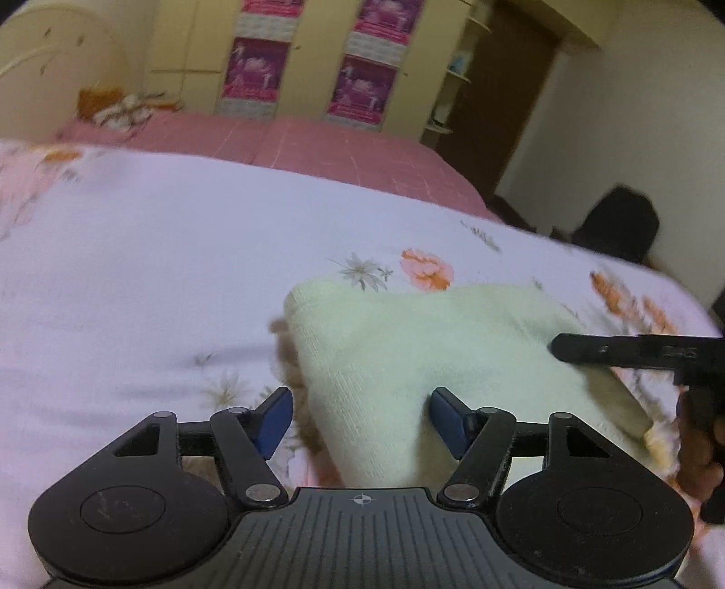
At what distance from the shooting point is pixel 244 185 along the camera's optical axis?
27.0 centimetres

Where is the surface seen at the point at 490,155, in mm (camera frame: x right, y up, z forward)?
(1222, 1493, 2707)

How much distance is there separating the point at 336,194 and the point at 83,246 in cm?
22.6

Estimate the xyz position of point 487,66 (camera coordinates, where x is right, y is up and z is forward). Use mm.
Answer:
(1082, 2107, 2111)

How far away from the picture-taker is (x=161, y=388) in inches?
5.00

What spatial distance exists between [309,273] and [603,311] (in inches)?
13.74

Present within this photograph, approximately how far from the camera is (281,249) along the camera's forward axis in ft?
0.724

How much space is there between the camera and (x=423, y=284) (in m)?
0.241

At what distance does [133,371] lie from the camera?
12.6 cm

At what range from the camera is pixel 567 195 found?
2.245 metres

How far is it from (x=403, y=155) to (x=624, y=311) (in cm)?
140.5

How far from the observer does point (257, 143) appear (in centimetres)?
117.2

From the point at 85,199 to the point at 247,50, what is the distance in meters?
2.136

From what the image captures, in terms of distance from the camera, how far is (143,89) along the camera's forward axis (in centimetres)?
148.5

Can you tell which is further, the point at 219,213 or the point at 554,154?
the point at 554,154

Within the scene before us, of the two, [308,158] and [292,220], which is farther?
[308,158]

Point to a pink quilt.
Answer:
(280, 144)

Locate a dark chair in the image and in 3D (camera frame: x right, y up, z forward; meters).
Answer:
(616, 226), at (1.681, 0.581, 1.661)

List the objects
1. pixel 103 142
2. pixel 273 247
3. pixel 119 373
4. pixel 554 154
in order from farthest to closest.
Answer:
pixel 554 154 > pixel 103 142 > pixel 273 247 > pixel 119 373

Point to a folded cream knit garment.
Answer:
(407, 354)

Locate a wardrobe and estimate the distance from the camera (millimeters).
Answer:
(308,68), 1728 millimeters

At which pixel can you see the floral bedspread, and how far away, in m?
(136, 272), 0.164 m
